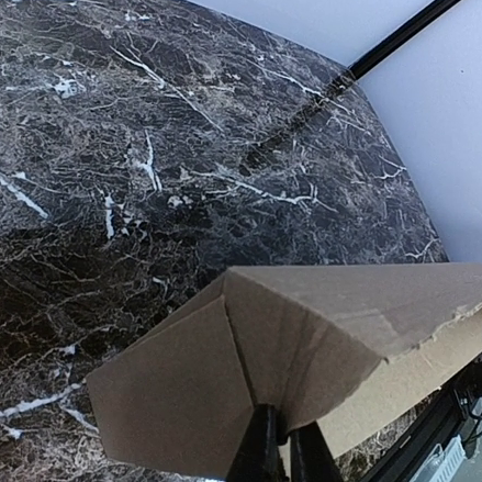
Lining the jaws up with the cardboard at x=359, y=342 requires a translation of two centimetres to the right and three centimetres up.
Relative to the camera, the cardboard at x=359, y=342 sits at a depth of eight centimetres.
